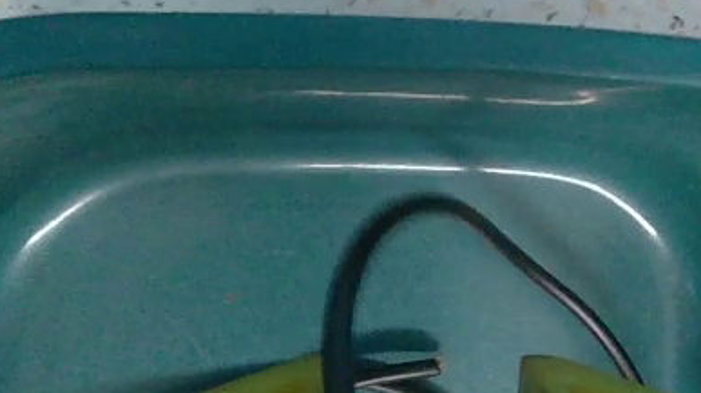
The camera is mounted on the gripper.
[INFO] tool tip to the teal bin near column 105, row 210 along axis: 3.2 centimetres
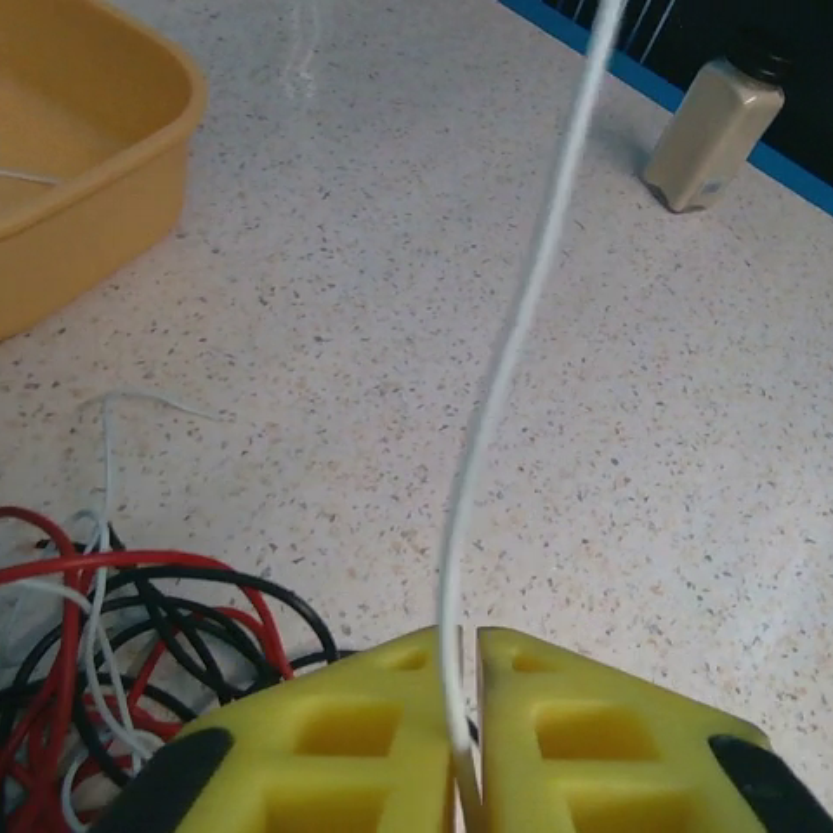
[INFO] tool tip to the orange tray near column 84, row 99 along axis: 28.0 centimetres
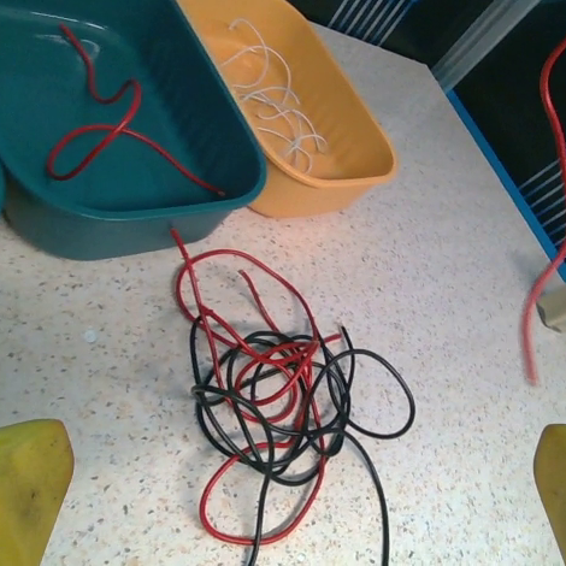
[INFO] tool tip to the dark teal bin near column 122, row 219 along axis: 15.4 centimetres
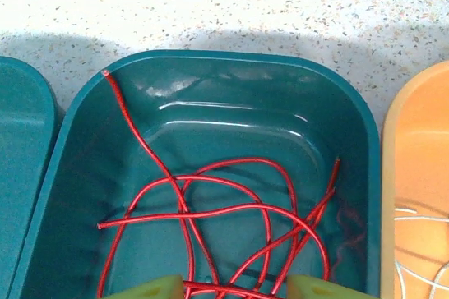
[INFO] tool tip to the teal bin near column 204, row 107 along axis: 14.6 centimetres
